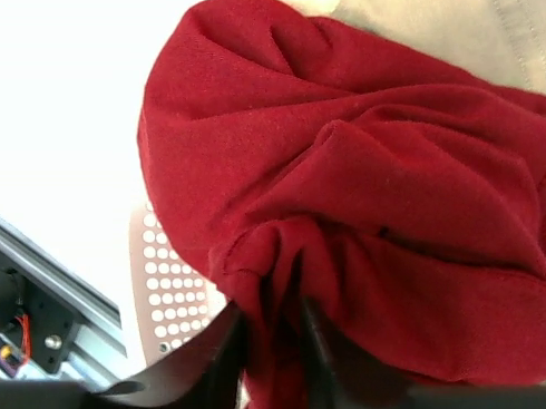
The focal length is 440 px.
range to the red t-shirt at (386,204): 13.8 cm
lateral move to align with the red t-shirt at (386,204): 3.5 cm to the right
